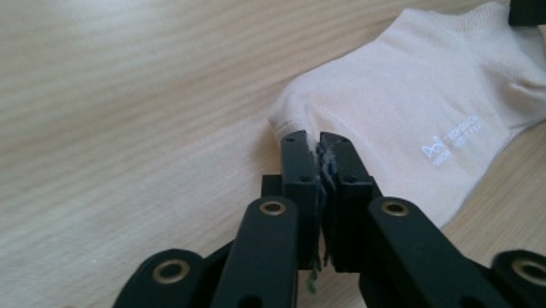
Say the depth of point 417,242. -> 6.1 centimetres
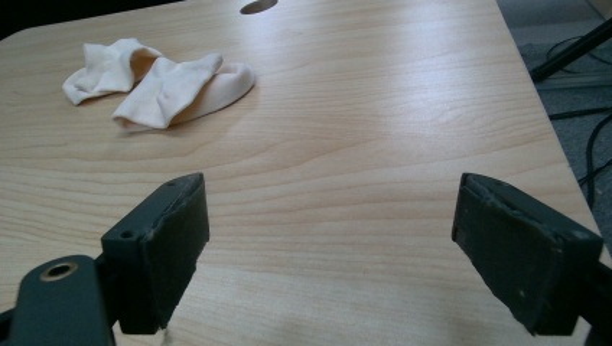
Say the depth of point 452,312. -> 10.9 centimetres
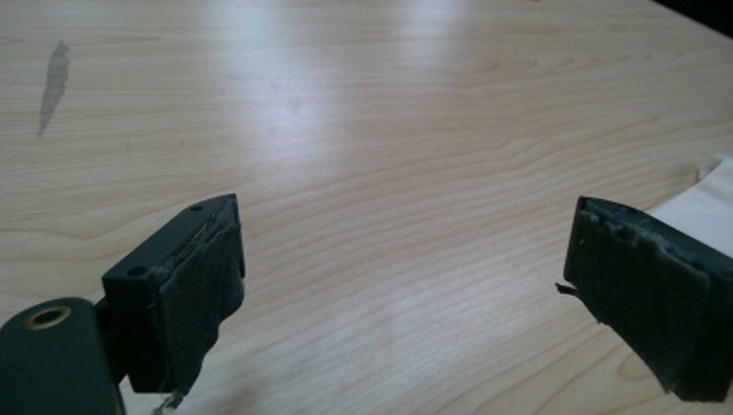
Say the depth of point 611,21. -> 45.6 centimetres
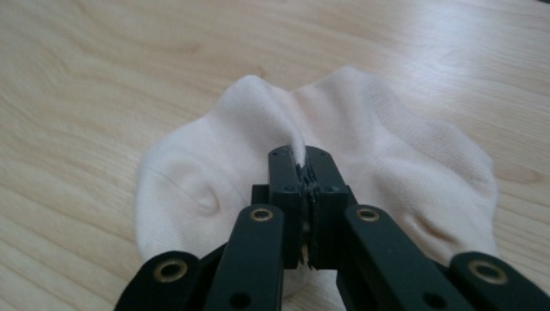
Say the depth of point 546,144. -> 12.9 centimetres
